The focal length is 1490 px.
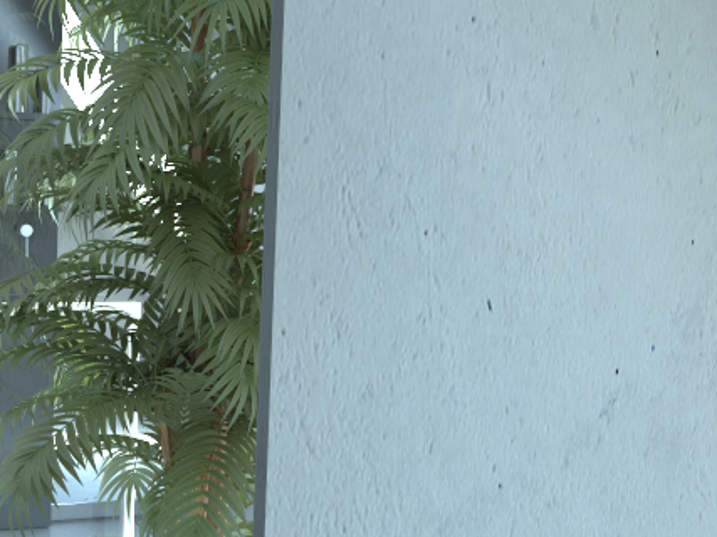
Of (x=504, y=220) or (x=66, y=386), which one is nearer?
(x=66, y=386)

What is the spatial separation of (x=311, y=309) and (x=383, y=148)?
0.20 metres

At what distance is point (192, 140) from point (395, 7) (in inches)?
11.3

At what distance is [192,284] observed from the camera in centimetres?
164

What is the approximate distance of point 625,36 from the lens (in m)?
1.88

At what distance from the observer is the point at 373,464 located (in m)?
1.76

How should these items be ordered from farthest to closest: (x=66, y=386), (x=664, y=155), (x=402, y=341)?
(x=664, y=155), (x=402, y=341), (x=66, y=386)

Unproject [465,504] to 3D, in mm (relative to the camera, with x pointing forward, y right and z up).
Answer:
(1824, 130, -287)

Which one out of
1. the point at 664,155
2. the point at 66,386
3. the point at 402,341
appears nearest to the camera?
the point at 66,386

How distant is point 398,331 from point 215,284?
9.3 inches

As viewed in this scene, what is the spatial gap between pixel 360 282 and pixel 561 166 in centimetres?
31

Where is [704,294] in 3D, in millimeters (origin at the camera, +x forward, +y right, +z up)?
(1973, 444, -34)

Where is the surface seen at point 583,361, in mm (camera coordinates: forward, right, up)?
(1890, 279, -117)

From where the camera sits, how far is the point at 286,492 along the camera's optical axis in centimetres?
170

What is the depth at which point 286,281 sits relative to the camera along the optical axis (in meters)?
1.68

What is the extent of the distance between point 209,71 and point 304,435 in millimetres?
429

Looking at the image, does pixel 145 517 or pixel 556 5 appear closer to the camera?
pixel 145 517

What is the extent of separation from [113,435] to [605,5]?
0.80 m

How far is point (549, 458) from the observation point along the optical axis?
1.88 metres

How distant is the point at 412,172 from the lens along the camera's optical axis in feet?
5.74

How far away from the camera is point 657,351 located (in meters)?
1.94

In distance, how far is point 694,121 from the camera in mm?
1942
